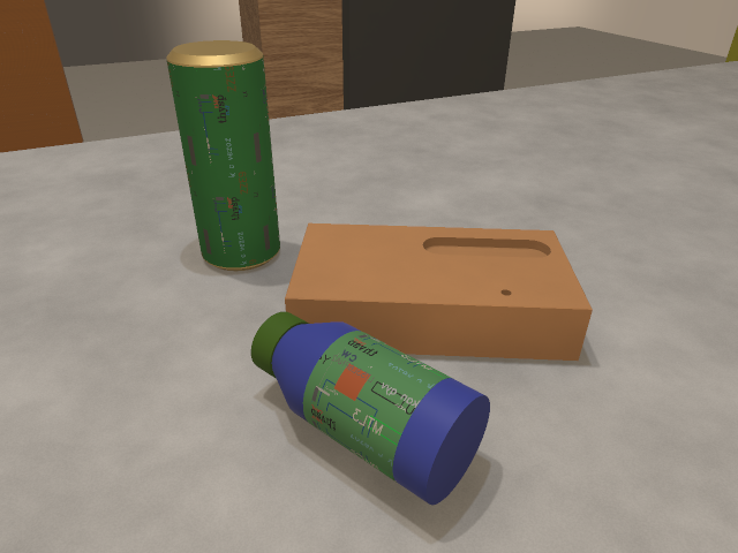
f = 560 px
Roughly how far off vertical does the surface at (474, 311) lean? approx. 1 degree
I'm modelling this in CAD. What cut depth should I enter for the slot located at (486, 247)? approx. 6 mm
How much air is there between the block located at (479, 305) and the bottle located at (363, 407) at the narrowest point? approx. 9 mm
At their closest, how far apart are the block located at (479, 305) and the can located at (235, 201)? approx. 26 mm
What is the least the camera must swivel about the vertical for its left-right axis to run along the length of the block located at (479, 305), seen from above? approx. 3 degrees
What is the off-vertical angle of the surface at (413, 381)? approx. 87 degrees
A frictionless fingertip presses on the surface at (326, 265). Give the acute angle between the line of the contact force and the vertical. approx. 0 degrees
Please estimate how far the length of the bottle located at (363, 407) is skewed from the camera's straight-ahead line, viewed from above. approx. 51 degrees
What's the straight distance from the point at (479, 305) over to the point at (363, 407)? approx. 93 mm
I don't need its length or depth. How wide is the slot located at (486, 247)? approx. 21 mm
